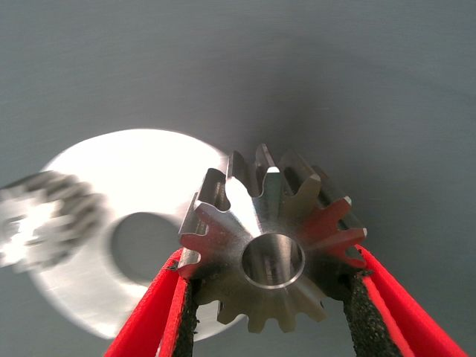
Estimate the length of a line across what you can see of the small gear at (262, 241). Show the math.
Actual size ≈ 4.4 cm
Opposite edges: (201, 188), (325, 295)
Apparent size = √((325 - 201)² + (295 - 188)²) = 164 px
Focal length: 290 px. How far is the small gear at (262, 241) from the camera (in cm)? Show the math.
Distance = focal length · actual size / apparent size = 290 · 4.4 / 164 = 7.8 cm
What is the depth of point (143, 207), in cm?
15.3
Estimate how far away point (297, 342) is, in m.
0.194
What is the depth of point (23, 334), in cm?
18.0
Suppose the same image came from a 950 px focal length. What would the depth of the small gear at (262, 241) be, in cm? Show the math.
Distance = focal length · actual size / apparent size = 950 · 4.4 / 164 = 25.5 cm
